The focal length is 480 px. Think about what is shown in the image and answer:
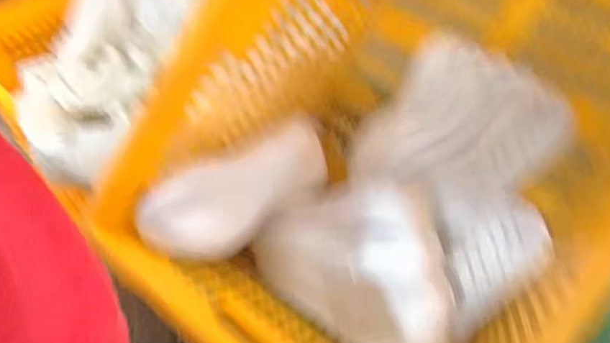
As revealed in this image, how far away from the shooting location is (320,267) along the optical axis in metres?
0.65

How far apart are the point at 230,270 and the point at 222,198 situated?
0.10m

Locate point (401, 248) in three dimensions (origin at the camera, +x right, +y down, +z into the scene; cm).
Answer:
(11.9, 9.5, 59.5)

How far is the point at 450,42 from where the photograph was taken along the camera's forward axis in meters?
0.77

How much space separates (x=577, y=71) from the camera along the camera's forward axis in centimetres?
75.5

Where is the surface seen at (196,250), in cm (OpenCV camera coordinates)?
(-13.9, 10.2, 61.5)

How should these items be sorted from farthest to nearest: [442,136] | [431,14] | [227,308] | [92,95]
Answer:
[431,14] → [92,95] → [442,136] → [227,308]

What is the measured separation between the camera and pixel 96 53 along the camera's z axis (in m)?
0.92

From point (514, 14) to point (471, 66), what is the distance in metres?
0.24

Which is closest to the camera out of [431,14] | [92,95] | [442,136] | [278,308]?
[278,308]

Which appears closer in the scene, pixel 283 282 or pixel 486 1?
pixel 283 282

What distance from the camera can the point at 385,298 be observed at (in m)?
0.60

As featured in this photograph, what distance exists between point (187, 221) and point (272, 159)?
0.525 ft

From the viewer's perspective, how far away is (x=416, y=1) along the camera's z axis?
0.98 m

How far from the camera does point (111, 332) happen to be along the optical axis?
23.4cm

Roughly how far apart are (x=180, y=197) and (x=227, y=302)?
0.468 ft

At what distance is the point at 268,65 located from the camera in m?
0.70

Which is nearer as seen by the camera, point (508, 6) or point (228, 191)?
point (228, 191)

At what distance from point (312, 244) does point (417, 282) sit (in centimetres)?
14.7

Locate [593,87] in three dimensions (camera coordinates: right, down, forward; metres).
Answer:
(0.448, -0.131, 0.748)

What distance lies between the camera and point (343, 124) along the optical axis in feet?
3.07

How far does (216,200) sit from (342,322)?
0.23 m

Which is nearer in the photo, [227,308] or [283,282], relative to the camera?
[227,308]
